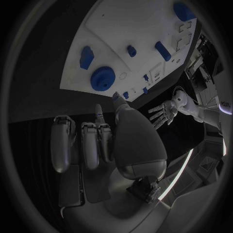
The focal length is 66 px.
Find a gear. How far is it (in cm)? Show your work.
Pixel: (102, 77)
Edge pixels: (93, 88), (112, 69)
Size in the image = √((112 - 93)² + (88 - 69)²) = 27 px
Real size ≈ 5.7 cm
Distance from the camera = focal length · real size / size in the image = 66 · 5.7 / 27 = 13.9 cm
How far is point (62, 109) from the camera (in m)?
0.194
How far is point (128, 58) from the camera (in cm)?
11.2
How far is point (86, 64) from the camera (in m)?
0.077
